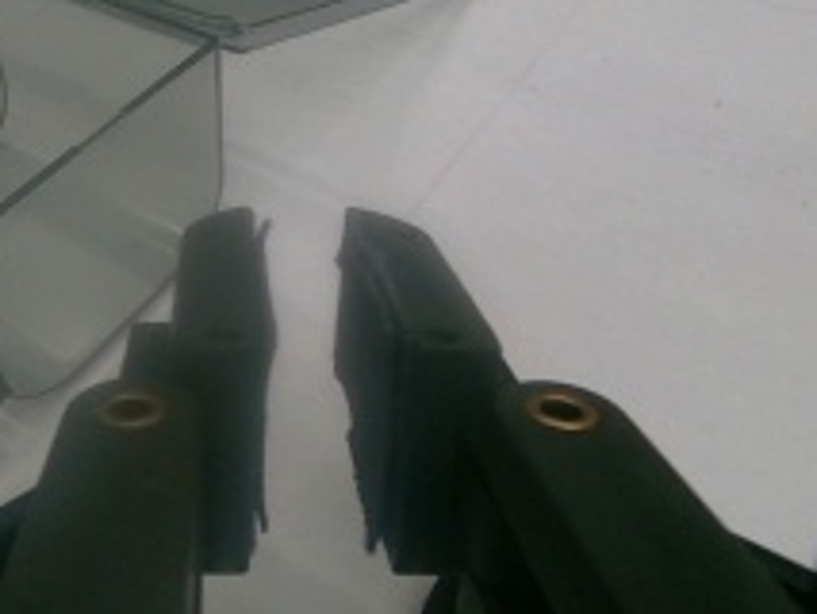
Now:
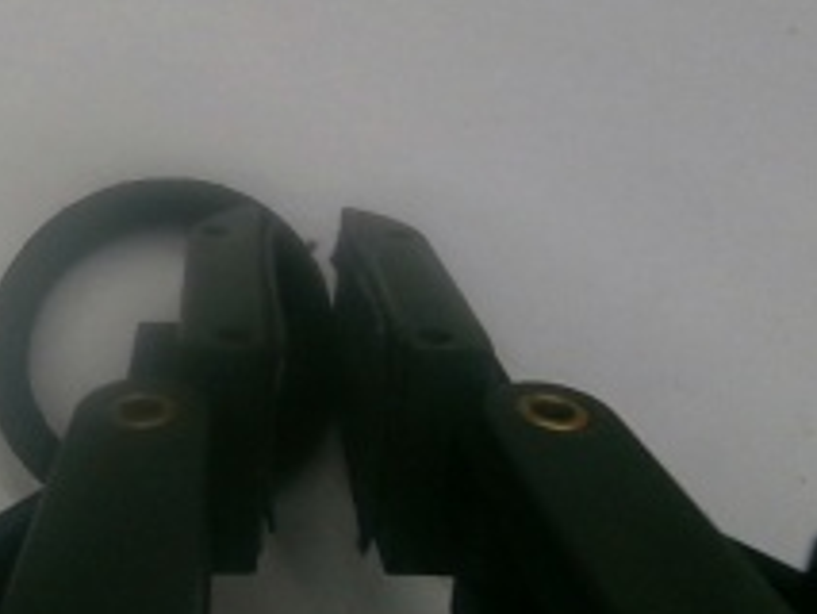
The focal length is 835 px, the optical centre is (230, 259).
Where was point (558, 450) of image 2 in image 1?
on the gripper
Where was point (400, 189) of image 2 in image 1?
[772, 514]
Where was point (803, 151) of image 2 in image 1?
out of view
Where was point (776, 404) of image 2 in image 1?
out of view
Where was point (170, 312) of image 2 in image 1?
out of view
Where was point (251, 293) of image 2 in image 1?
on the gripper
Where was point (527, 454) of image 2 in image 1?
on the gripper
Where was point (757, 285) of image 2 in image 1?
out of view
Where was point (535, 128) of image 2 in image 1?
out of view
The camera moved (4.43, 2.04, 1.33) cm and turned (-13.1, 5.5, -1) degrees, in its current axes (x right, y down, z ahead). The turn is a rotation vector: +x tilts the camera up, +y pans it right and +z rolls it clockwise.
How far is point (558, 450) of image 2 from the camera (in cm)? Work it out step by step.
Same point in image 1: it moves with the camera, so can't triangulate
Depth by eye: about 6.4 cm
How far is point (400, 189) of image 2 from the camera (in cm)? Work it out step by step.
Same point in image 1: (772, 514)
Lens distortion: small
Without the rotation = (772, 514) rotated by (13.1, -5.5, 1) degrees = (643, 315)
Shift in x = 643 - 400 = 243 px
Pixels from centre = 643 - 230 = 413 px
Depth = (focal length * move right - pixels from centre * move ahead) / shift = (835 * 4.43 - 413 * 1.33) / 243 = (3699.05 - 549.29) / 243 = 3149.76 / 243 = 13.0 cm
